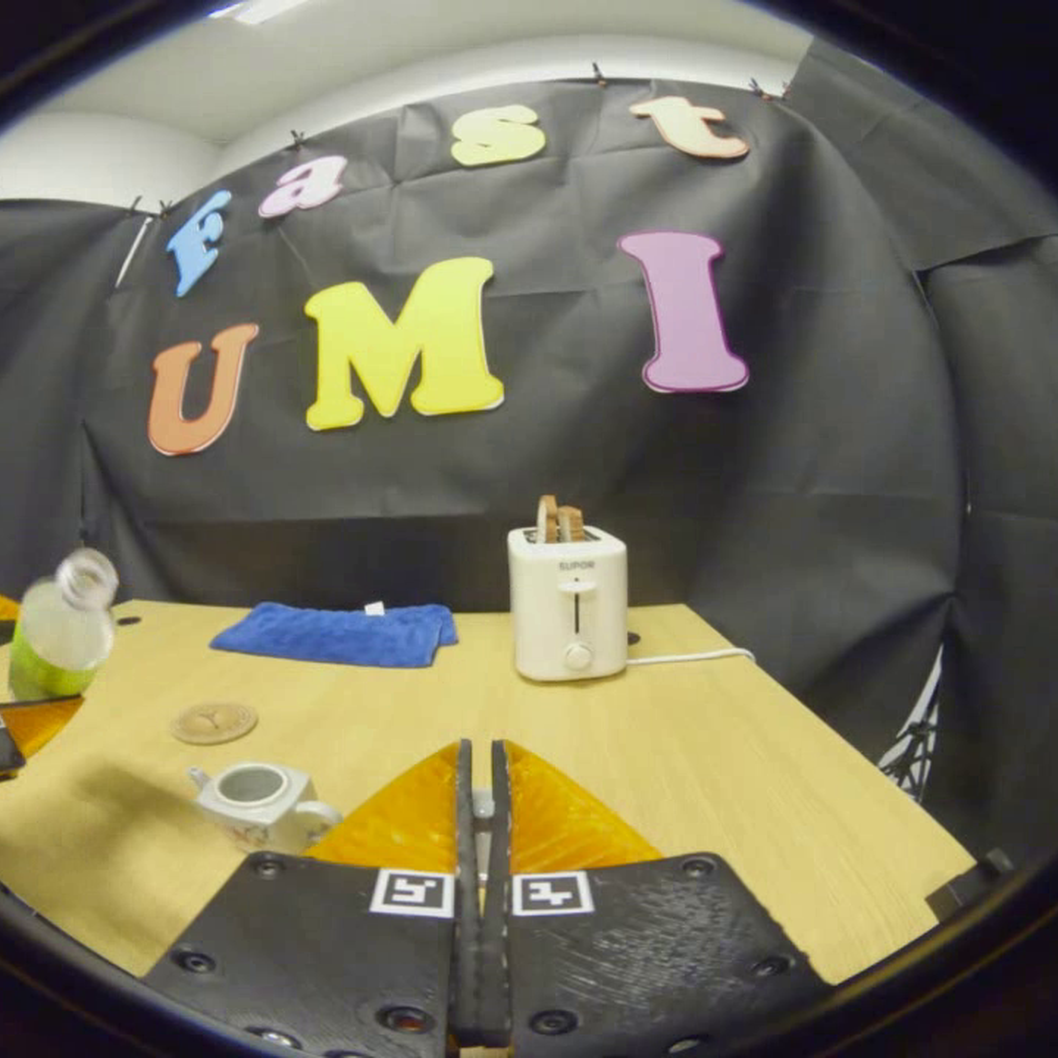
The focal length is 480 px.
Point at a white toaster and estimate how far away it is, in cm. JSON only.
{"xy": [566, 575], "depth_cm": 48.7}
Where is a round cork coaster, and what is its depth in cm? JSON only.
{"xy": [221, 722], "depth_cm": 42.1}
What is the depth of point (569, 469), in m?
0.700
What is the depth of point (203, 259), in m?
0.819
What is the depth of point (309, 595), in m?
0.883
